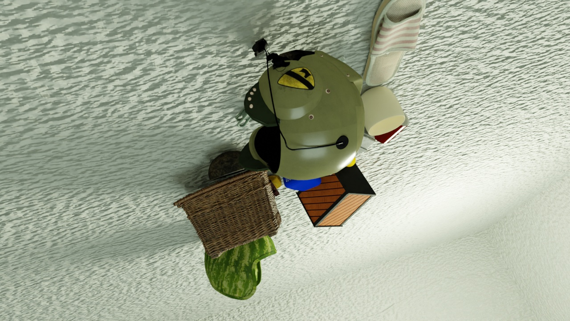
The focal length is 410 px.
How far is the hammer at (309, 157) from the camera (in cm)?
100.9
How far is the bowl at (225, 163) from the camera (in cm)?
103.3
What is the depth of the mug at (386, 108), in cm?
101.3
